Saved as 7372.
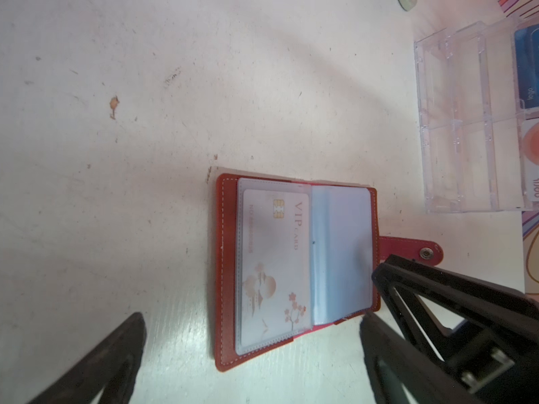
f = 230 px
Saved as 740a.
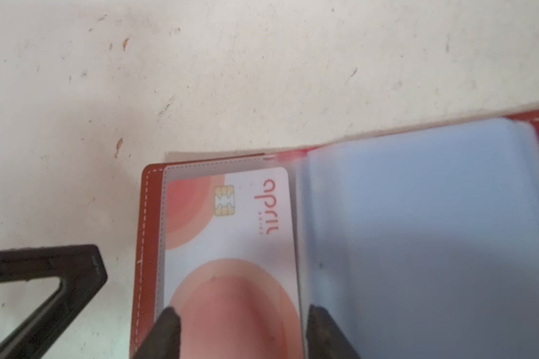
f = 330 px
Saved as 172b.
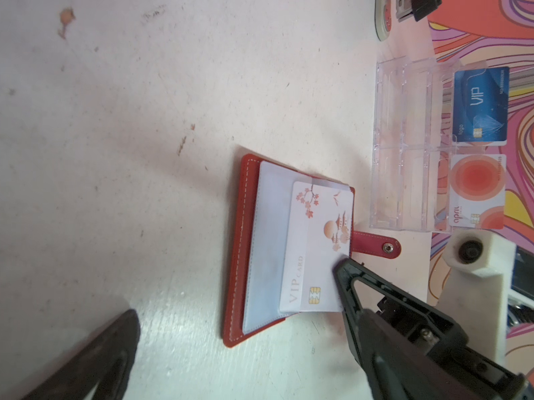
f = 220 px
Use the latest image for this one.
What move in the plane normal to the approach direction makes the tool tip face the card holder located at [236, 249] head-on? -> Left by 0.5cm, up by 0.5cm.
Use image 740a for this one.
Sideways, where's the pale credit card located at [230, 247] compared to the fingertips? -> Left by 0.2cm.
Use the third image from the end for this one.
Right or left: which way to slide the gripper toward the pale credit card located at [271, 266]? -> Right.
